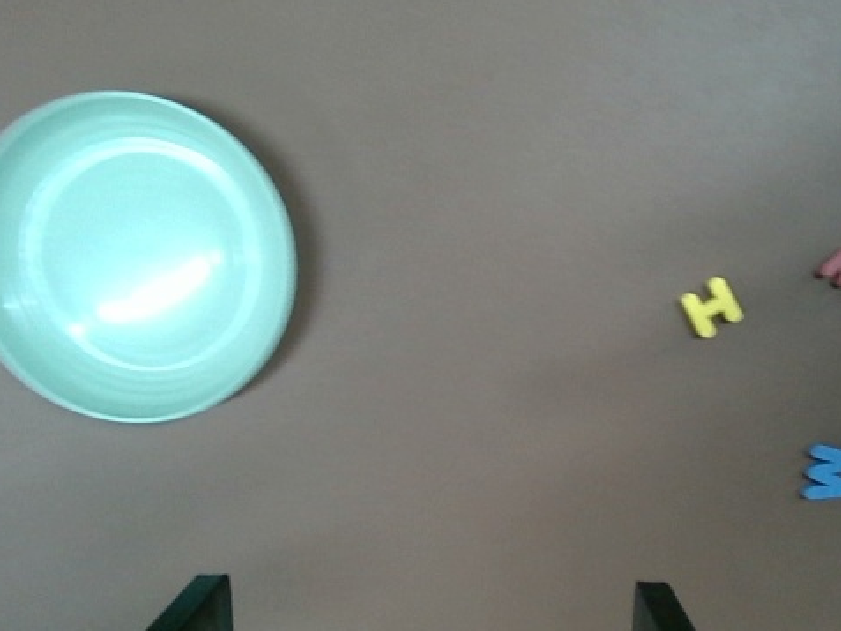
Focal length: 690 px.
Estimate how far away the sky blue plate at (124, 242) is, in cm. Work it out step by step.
Actual span ~ 20.0 cm
Edge pixels: (125, 92), (125, 422)
Apparent span = 422 - 92 = 330 px
Depth = focal length * actual span / apparent span = 690 * 20.0 / 330 = 41.8 cm
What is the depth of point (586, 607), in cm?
48.1
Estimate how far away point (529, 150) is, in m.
0.43
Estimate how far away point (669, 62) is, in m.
0.43
